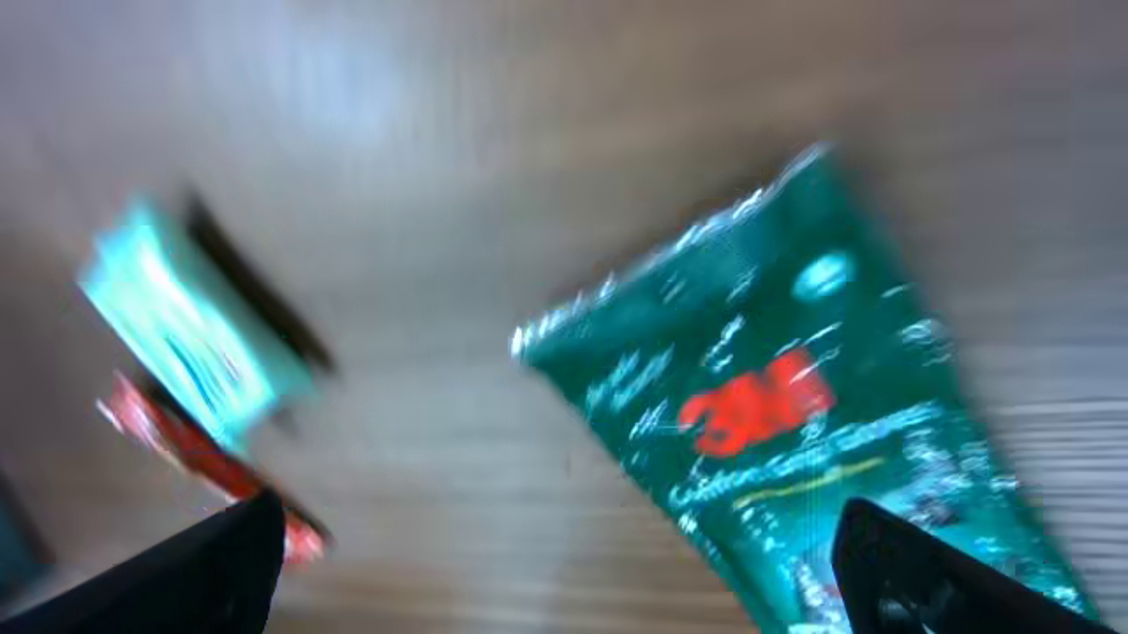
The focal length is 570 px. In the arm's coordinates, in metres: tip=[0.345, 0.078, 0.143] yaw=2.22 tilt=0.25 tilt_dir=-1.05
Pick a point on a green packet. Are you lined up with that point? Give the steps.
Green packet: at (749, 360)
Going straight down, the gripper lands at: (653, 262)
Offset right in the image ≈ 0.041 m
Offset up in the image ≈ -0.036 m
Image right, in the arm's axes = (cos(yaw), sin(yaw)) = (cos(2.22), sin(2.22)) = (-0.605, 0.797)
Image up, in the arm's axes = (-sin(yaw), cos(yaw)) = (-0.797, -0.605)
Move = offset right · image right + offset up · image up = 0.041 · (-0.605, 0.797) + (-0.036) · (-0.797, -0.605) = (0.004, 0.054) m
Target = tip + move = (0.345, 0.078) + (0.004, 0.054) = (0.349, 0.132) m
Length of the move = √(0.004² + 0.054²) = 0.054 m
Lined up (within 0.02 m)? 0.054 ≥ 0.02, so no
